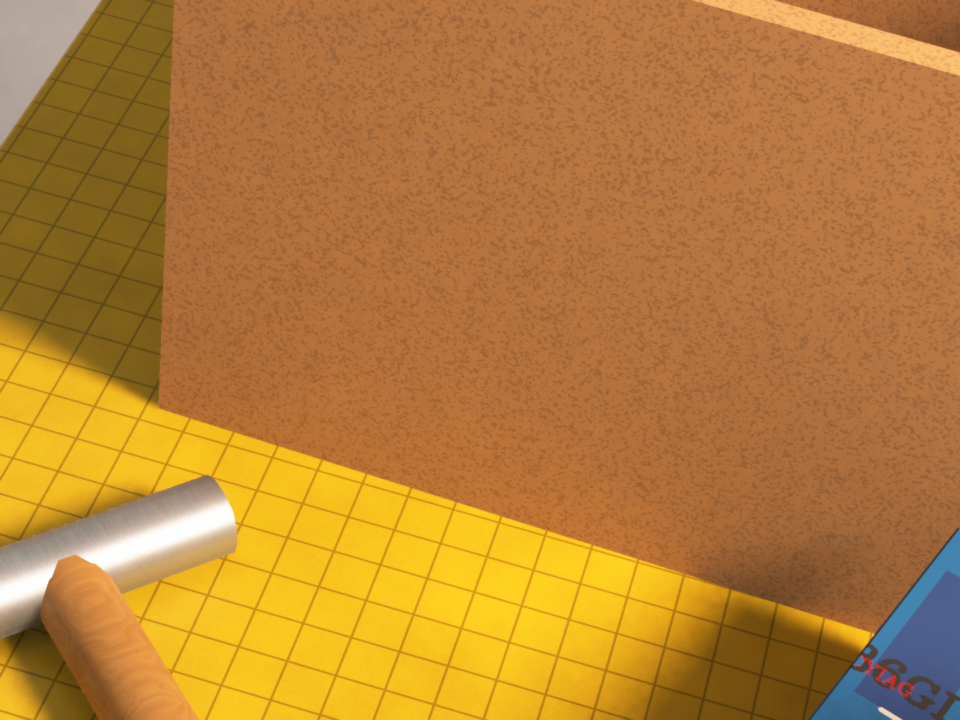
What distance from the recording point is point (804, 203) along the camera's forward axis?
647 mm

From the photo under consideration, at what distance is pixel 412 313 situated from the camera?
72.0 cm

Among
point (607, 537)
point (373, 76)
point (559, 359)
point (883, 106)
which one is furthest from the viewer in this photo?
point (607, 537)

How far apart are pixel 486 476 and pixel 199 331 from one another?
10.6cm

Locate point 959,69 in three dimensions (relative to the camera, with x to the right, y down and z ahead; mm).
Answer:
(127, -77, 606)

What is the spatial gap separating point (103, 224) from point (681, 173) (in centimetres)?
27.7

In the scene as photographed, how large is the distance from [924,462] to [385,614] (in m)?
0.176

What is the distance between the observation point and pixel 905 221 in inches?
25.21

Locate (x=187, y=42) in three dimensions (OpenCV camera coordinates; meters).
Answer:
(-0.086, -0.093, 0.675)

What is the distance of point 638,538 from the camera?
757mm

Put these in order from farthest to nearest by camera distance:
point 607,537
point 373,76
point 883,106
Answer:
point 607,537
point 373,76
point 883,106

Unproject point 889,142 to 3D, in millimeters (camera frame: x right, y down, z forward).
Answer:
(111, -59, 625)

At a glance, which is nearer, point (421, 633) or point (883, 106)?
point (883, 106)

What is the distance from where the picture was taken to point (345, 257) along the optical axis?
713 millimetres

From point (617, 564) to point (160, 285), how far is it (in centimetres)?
19.8

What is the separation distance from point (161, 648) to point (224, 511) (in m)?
0.047

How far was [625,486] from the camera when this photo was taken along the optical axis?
74.3 centimetres

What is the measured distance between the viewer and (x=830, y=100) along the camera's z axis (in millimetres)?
621

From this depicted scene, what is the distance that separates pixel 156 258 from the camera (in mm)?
838

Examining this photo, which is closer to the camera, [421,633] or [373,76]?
[373,76]

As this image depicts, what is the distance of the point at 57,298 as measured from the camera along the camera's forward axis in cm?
81.7

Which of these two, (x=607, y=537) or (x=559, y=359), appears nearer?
(x=559, y=359)

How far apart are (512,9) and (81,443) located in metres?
0.234
